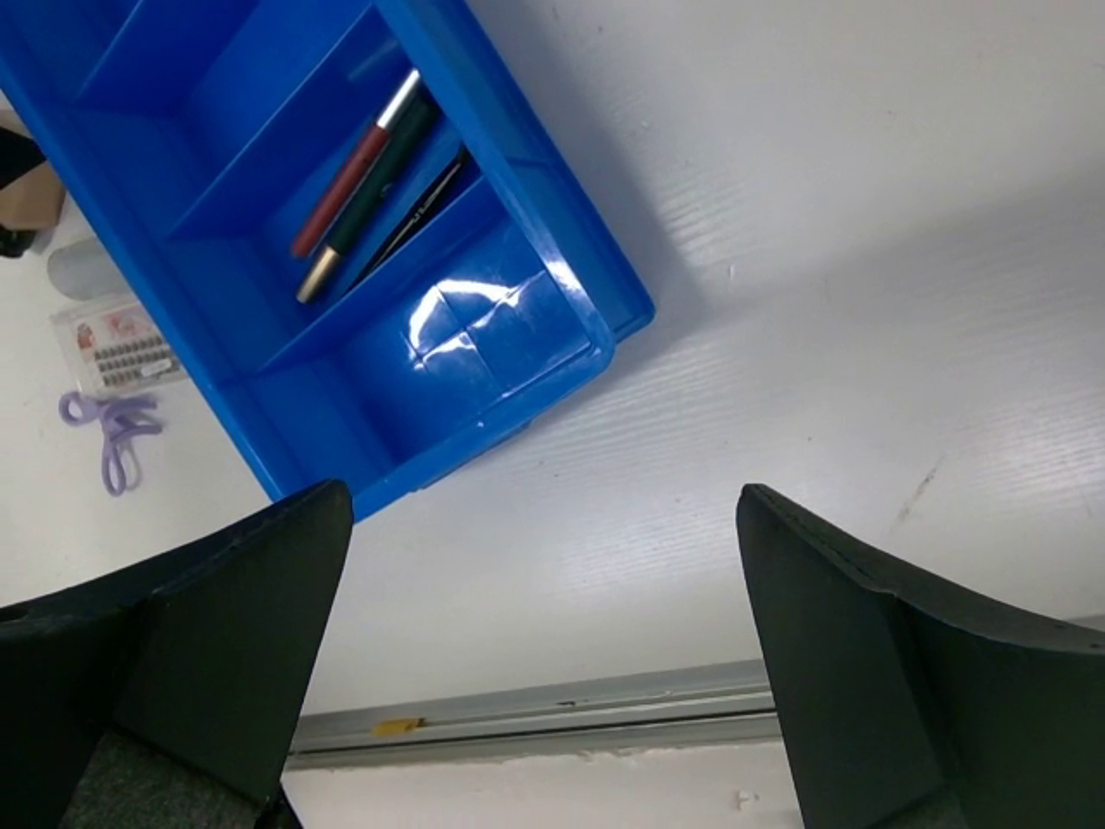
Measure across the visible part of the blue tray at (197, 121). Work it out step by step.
Real span ≈ 20.6 cm
Opposite edges: (140, 295), (500, 60)
Apparent span = √((500 - 140)² + (295 - 60)²) = 430 px
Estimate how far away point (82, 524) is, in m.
0.54
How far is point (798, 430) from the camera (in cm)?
31.6
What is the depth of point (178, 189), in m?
0.37
